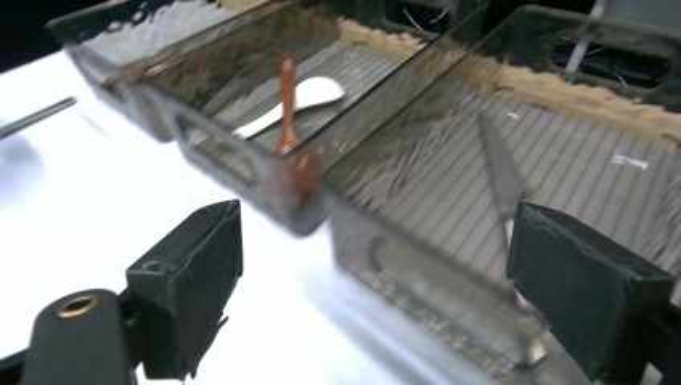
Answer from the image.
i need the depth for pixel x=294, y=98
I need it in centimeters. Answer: 31.9 cm
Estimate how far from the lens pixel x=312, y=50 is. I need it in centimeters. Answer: 40.8 cm
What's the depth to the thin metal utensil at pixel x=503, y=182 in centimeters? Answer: 25.9 cm
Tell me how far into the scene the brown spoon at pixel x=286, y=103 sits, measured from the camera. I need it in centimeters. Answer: 31.0 cm
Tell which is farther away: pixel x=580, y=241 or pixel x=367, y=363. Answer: pixel x=367, y=363
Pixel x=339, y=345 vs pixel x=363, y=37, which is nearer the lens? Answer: pixel x=339, y=345
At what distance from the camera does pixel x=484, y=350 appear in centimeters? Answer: 16.0 cm
